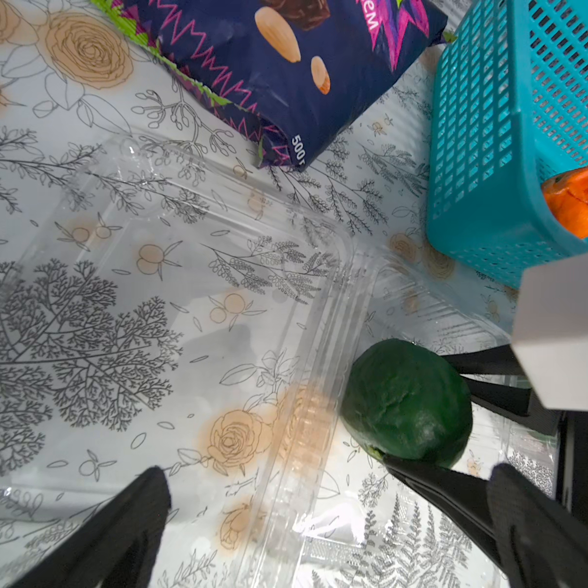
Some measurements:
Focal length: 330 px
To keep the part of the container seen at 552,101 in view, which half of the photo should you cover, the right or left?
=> left
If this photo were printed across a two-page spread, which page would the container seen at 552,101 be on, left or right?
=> right
